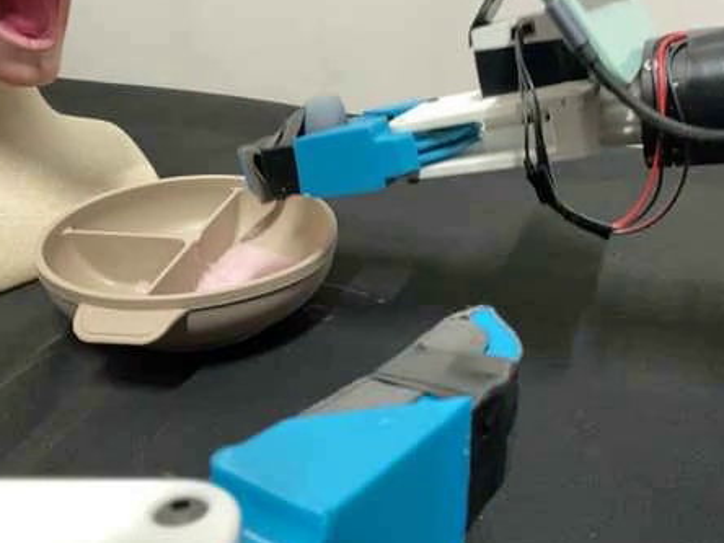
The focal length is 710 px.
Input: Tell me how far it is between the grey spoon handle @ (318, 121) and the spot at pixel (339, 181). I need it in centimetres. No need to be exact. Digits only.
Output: 4
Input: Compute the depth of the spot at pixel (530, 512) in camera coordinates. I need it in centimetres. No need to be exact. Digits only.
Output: 30
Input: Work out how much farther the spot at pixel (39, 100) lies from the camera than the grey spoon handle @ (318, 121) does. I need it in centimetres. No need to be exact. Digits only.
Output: 15
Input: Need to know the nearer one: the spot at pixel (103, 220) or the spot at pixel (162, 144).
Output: spot at pixel (103, 220)
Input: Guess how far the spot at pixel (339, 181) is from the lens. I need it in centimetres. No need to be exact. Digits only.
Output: 35
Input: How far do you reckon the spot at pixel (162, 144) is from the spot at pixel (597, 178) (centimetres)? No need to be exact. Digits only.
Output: 40
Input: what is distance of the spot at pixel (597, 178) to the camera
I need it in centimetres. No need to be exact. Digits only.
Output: 59
